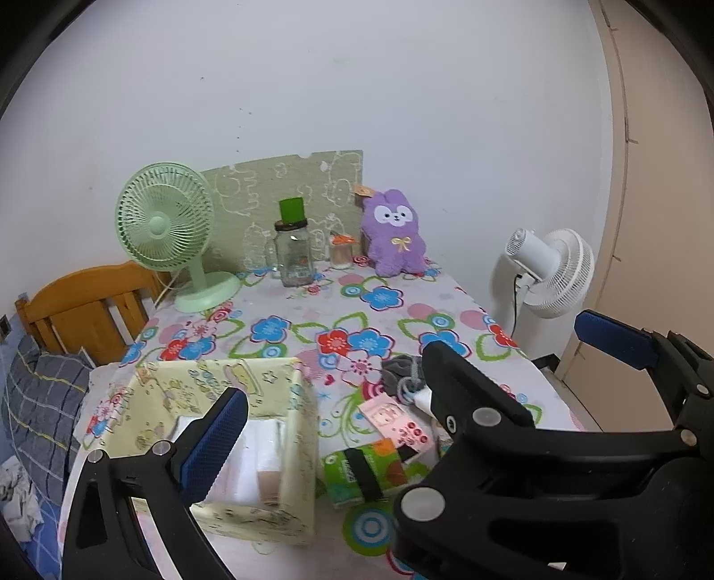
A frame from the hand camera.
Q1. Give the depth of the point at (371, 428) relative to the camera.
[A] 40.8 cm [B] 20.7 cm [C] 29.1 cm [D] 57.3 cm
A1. C

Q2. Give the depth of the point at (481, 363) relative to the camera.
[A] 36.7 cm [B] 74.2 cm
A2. A

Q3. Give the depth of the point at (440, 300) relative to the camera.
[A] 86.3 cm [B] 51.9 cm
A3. B

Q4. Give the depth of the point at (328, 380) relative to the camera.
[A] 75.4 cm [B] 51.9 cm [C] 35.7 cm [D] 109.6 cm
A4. C

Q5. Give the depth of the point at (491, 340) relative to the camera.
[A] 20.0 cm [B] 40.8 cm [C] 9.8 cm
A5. B

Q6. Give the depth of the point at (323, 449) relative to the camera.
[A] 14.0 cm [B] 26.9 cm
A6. B

